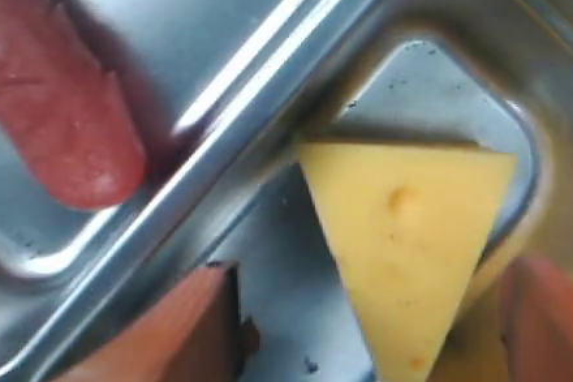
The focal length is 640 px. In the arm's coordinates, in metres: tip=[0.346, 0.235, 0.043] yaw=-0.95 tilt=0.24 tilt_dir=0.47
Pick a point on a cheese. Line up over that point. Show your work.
Cheese: at (408, 243)
Going straight down, the gripper lands at: (371, 254)
Offset right in the picture ~ 0.009 m
Offset up in the picture ~ 0.004 m
Picture right, in the arm's axes = (cos(yaw), sin(yaw)) = (cos(-0.95), sin(-0.95)) = (0.582, -0.813)
Picture up, in the arm's axes = (-sin(yaw), cos(yaw)) = (0.813, 0.582)
Move = offset right * picture right + offset up * picture up = 0.009 * (0.582, -0.813) + 0.004 * (0.813, 0.582) = (0.008, -0.005) m
New position = tip + move = (0.346, 0.235) + (0.008, -0.005) = (0.354, 0.230) m
Distance to move = sqrt(0.008**2 + (-0.005)**2) = 0.009 m
Already lined up (within 0.02 m)? 0.009 < 0.02, so yes
